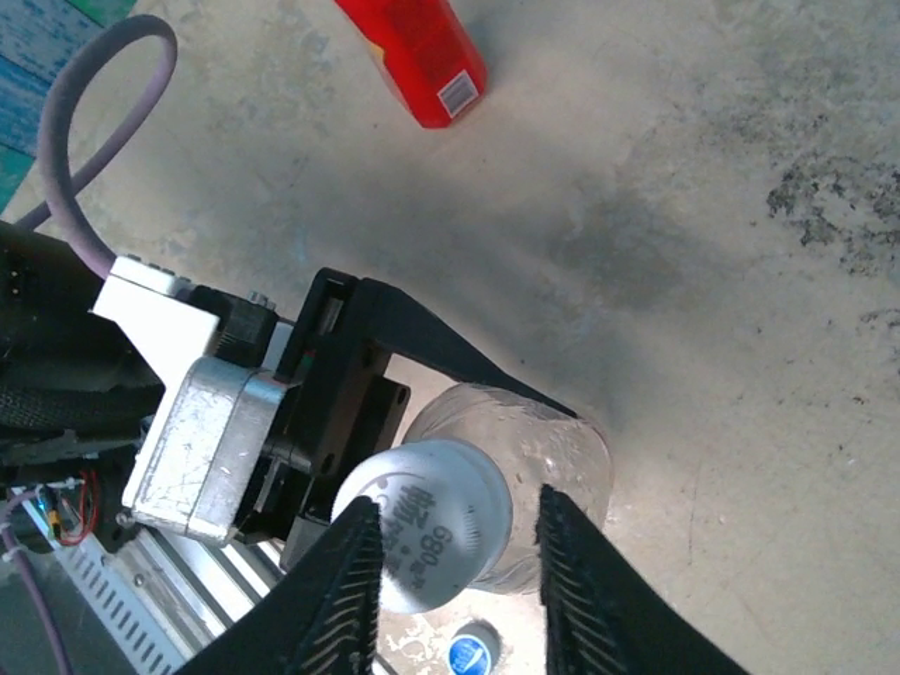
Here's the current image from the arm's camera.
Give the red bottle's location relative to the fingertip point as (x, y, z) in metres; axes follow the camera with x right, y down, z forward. (-0.017, -0.202, 0.231)
